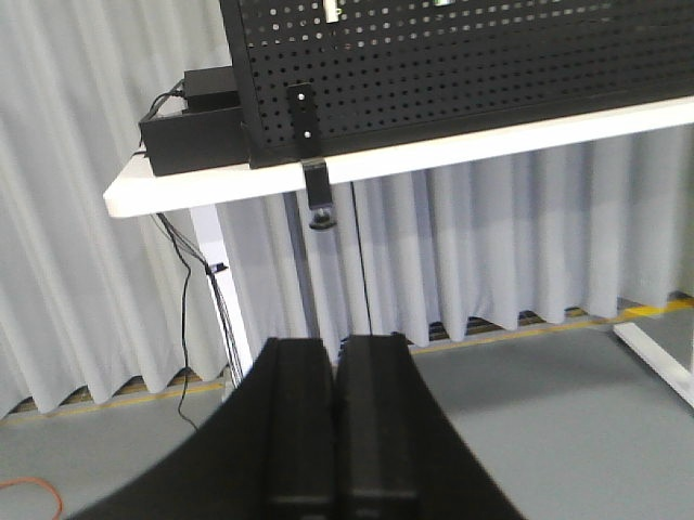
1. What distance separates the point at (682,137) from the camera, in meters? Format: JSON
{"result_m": 1.464}
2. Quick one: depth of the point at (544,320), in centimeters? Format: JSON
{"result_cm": 165.4}
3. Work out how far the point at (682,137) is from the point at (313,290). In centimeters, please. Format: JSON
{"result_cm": 109.2}
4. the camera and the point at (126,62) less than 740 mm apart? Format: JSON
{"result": false}
